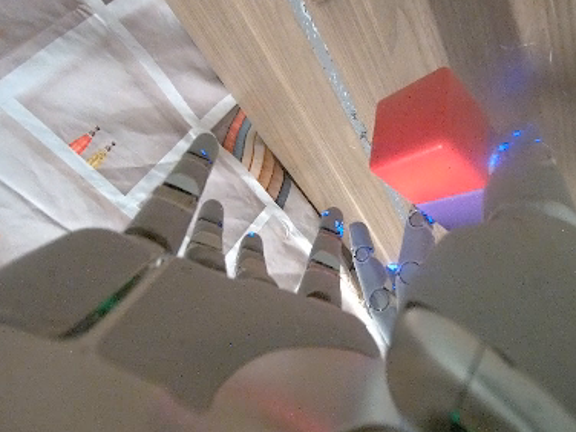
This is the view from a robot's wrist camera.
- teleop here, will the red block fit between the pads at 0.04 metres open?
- no
